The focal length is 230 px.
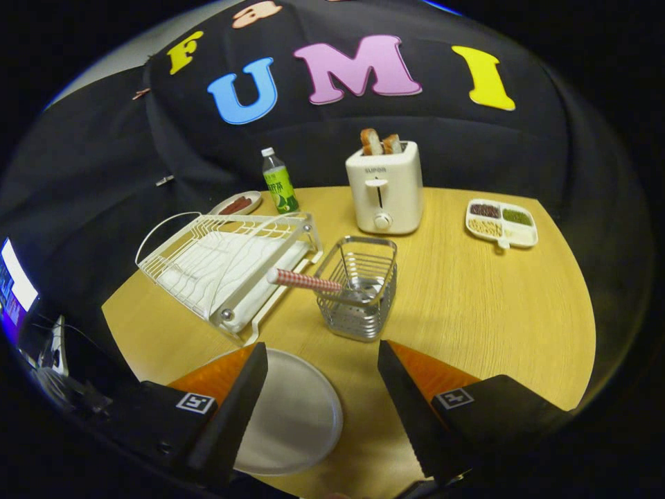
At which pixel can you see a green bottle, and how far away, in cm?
(279, 183), 52.4 cm

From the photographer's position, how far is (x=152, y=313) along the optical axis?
37.8 centimetres

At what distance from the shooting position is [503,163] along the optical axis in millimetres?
504

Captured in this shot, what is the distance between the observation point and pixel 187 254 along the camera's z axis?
52.7cm

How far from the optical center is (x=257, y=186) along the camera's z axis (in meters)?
0.88

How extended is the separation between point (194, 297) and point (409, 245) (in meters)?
0.42

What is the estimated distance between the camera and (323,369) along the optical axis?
231mm

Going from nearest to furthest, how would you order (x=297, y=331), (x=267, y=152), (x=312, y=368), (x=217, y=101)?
1. (x=312, y=368)
2. (x=297, y=331)
3. (x=267, y=152)
4. (x=217, y=101)

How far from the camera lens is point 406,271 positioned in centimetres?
34.1

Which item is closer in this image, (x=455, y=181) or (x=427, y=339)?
(x=427, y=339)

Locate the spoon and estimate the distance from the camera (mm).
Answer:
(307, 281), 214 mm

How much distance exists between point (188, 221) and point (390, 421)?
1.28 metres

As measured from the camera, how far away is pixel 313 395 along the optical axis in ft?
0.66

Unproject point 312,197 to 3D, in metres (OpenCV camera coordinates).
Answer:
(-0.061, -0.185, 0.691)

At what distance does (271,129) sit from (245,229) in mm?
435

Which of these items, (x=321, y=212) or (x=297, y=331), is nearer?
(x=297, y=331)

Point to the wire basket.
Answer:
(359, 287)

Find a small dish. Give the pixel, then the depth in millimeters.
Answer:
(237, 204), 722 millimeters

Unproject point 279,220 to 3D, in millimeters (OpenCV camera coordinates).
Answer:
(-97, -63, 406)

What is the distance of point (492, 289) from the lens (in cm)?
26.5

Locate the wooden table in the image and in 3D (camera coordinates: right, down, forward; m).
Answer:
(484,312), at (0.202, 0.092, 0.240)

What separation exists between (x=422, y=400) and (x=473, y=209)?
47.7 cm

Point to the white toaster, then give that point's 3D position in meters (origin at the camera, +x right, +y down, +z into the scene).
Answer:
[384, 190], at (0.088, -0.115, 0.369)
